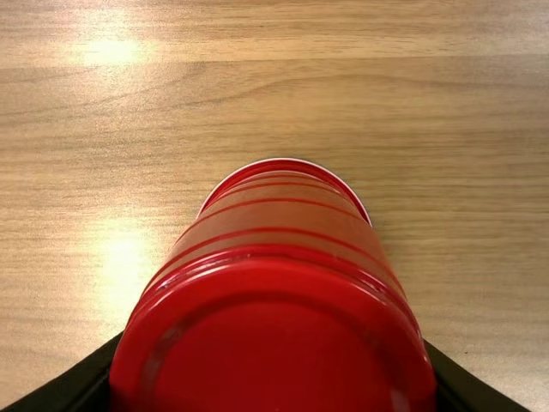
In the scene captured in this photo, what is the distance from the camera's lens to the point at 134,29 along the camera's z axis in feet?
0.54

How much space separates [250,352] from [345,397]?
0.071 ft

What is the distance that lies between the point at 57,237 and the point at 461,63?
22.4 centimetres

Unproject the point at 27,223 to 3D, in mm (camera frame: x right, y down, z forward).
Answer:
(-130, 9, 177)

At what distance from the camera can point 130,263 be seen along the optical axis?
0.18 metres

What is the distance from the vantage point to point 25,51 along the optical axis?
167 millimetres

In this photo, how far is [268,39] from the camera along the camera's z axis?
16.1 cm

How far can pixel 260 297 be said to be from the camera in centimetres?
6.0

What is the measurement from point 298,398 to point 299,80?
140 millimetres

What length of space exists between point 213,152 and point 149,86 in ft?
0.15

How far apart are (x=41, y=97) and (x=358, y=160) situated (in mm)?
165

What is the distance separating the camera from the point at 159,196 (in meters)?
0.17

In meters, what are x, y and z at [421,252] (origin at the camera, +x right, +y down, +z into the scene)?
(0.078, 0.023, 0.170)

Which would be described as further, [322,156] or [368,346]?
[322,156]

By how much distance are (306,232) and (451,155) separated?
0.425ft

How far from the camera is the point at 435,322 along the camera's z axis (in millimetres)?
174

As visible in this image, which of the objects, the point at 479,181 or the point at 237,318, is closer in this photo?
the point at 237,318

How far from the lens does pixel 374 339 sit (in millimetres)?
63

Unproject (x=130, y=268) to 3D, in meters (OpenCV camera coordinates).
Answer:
(-0.074, 0.033, 0.178)

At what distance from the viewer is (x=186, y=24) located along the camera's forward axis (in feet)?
0.53

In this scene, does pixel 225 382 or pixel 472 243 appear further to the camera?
pixel 472 243
